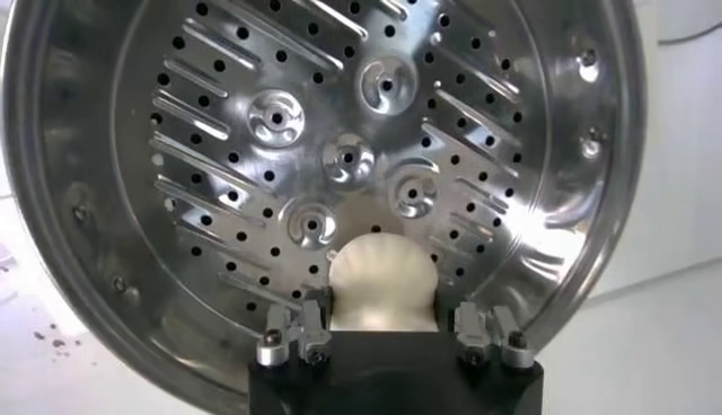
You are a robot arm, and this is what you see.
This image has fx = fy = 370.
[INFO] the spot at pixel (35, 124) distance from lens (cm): 15.8
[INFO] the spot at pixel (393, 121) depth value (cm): 23.7
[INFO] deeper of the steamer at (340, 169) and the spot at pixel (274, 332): steamer at (340, 169)
